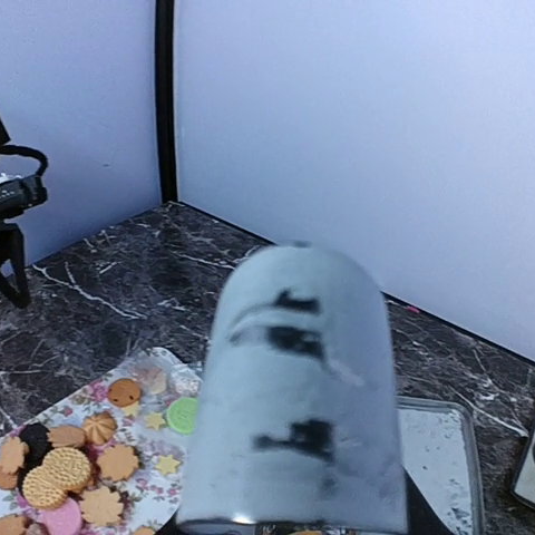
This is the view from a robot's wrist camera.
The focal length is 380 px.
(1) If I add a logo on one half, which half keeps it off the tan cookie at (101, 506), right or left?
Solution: Right
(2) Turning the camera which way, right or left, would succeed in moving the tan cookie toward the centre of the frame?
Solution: Left
